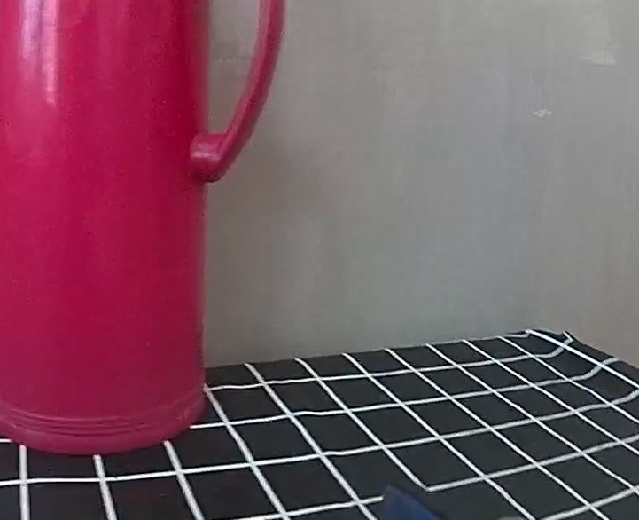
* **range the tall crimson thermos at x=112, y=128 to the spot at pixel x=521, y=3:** 396 millimetres
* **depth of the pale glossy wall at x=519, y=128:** 549 millimetres
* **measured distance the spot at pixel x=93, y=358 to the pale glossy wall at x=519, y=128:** 408 millimetres
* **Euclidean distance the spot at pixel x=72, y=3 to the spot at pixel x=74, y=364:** 178 millimetres
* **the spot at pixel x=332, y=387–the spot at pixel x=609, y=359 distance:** 246 millimetres
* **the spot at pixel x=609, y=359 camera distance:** 506 millimetres
